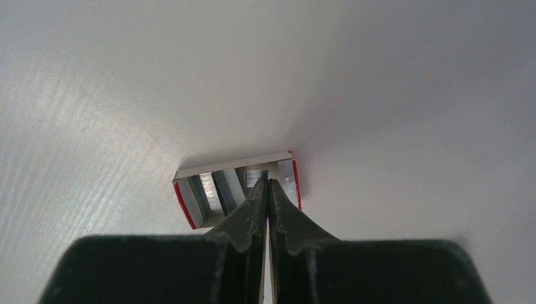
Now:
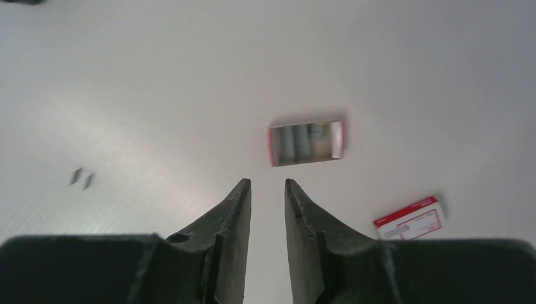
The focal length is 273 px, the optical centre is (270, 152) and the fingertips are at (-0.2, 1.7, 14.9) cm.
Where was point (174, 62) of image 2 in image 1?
out of view
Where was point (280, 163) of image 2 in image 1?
[203, 224]
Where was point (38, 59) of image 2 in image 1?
out of view
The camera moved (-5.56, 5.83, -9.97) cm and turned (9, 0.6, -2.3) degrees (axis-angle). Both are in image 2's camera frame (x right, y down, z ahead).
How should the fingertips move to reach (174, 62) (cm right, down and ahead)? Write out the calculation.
Match in image 1: out of view, so can't triangulate
Depth ≈ 23.3 cm
Right of the camera = (x − centre x) × depth ÷ focal length = (174 − 270) × 23.3 ÷ 273 = -8.2 cm
Down from the camera = (y − centre y) × depth ÷ focal length = (62 − 152) × 23.3 ÷ 273 = -7.7 cm
From the fingertips = (right, down, depth) − fingertips = (-8.2, -7.7, 23.3) − (-0.2, 1.7, 14.9) = (-8.0, -9.4, 8.4) cm
Between the fingers? no
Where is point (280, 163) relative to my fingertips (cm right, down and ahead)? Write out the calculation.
Match in image 1: (203, 224)
Lens distortion: small
With the camera's turn undone = (203, 224) rotated by (-9, -0.6, 2.3) degrees = (192, 269)
Disparity in y = 269 − 163 = 106 px
Pixels from centre = 269 − 152 = 117 px
Depth = (focal length × move down − pixels from centre × move ahead) ÷ disparity = (273 × 5.83 − 117 × (-9.97)) ÷ 106 = (1591.59 − (-1166.49)) ÷ 106 = 2758.08 ÷ 106 = 26.0 cm
Right of the camera = (x − centre x) × depth ÷ focal length = (280 − 270) × 26.0 ÷ 273 = 1.0 cm
Down from the camera = (y − centre y) × depth ÷ focal length = (163 − 152) × 26.0 ÷ 273 = 1.0 cm
From the fingertips = (right, down, depth) − fingertips = (1.0, 1.0, 26.0) − (-0.2, 1.7, 14.9) = (1.2, -0.7, 11.1) cm
Between the fingers? no
